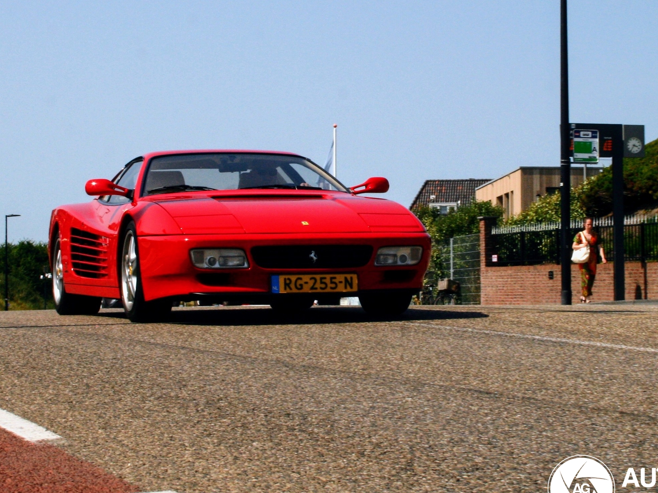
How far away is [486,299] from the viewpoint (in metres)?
34.0

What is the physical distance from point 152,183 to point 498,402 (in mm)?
5506

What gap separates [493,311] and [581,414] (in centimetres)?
568

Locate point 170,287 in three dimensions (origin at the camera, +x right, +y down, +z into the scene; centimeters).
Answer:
(-119, 31, 878)

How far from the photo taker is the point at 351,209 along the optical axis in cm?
922

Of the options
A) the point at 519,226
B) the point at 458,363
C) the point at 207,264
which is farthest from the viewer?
the point at 519,226

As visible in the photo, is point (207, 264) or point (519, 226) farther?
point (519, 226)

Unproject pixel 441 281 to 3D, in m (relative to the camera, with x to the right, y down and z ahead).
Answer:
(3.49, 1.10, 36.57)

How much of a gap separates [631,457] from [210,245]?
5.08 m

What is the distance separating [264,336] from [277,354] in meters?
1.05

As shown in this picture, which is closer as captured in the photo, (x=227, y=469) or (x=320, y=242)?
(x=227, y=469)

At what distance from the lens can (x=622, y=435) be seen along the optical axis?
433 cm

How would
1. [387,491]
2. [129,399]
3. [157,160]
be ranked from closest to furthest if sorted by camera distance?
[387,491] → [129,399] → [157,160]

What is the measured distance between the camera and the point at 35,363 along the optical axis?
6733 mm

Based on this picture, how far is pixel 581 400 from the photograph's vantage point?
5.17 metres

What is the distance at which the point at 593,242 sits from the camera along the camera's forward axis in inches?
896

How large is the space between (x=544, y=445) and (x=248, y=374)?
7.28 feet

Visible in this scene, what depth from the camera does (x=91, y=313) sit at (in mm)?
11908

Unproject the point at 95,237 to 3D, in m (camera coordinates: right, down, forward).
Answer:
(-2.09, -0.08, 10.39)

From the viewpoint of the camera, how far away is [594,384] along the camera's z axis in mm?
5653

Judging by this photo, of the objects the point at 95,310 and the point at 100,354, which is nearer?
the point at 100,354

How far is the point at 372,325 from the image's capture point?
28.6 feet

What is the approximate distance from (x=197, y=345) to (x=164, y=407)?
8.10ft
